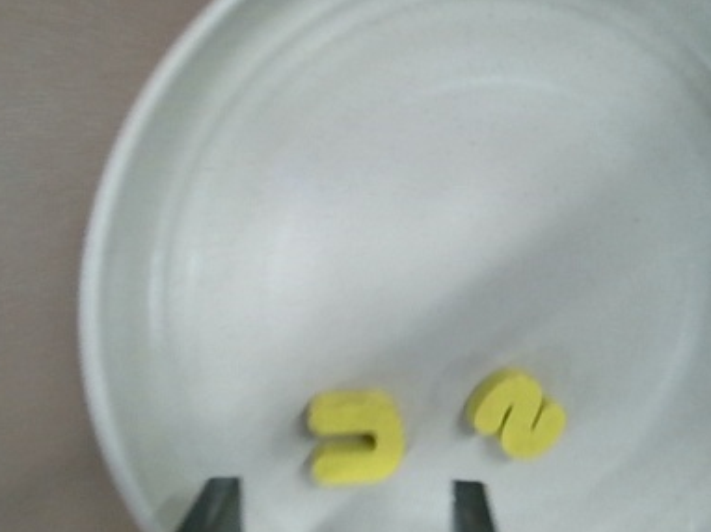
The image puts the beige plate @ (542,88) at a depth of 178 millimetres.
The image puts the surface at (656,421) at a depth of 199 millimetres.
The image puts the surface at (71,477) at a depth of 193 millimetres.
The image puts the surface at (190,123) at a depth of 162 millimetres.
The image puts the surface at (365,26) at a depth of 168 millimetres.
